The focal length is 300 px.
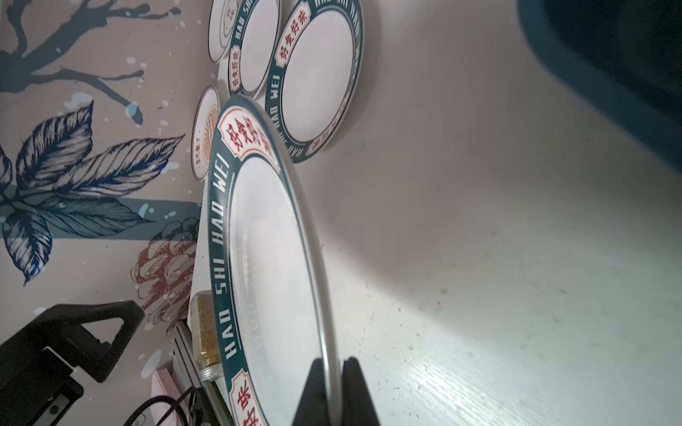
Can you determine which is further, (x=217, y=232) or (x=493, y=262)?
(x=217, y=232)

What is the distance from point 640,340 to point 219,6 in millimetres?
721

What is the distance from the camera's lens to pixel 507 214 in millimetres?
175

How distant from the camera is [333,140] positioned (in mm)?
305

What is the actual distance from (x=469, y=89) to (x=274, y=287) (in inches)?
6.61

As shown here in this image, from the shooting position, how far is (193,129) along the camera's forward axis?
66.1 centimetres

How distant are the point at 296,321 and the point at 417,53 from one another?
0.201 m

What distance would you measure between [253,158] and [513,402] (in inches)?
7.30

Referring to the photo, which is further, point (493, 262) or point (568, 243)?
point (493, 262)

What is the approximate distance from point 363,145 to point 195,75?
555 millimetres

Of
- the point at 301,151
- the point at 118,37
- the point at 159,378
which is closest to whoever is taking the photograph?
the point at 301,151

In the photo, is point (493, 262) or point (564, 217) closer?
point (564, 217)

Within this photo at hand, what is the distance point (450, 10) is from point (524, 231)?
151mm

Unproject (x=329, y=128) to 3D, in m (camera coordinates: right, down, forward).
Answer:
(-0.011, -0.080, 0.298)

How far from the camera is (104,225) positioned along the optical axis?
0.598 meters

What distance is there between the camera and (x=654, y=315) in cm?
13.0

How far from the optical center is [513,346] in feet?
0.559

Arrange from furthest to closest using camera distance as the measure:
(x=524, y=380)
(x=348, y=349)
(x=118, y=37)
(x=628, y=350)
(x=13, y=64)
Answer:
(x=118, y=37)
(x=13, y=64)
(x=348, y=349)
(x=524, y=380)
(x=628, y=350)

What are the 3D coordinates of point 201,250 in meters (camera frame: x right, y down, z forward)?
(-0.285, 0.071, 0.613)

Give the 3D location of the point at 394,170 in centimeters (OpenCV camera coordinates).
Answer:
(4.3, -3.2, 24.0)

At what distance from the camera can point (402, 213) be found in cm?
23.1

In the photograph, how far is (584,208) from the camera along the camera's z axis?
0.489 ft

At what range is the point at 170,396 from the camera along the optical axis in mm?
619
